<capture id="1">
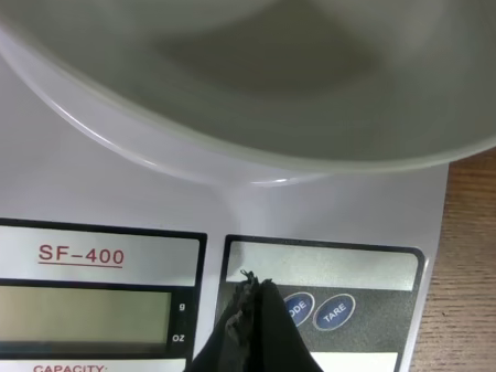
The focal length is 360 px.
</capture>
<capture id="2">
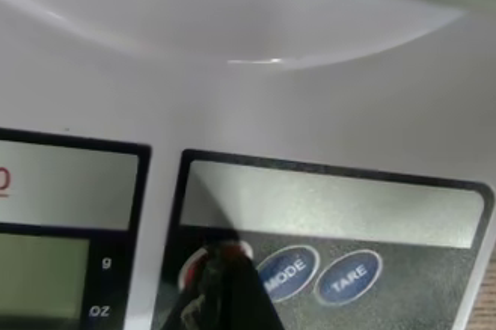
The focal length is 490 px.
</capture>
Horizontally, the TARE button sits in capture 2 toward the right.
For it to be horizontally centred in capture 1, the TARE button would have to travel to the left.
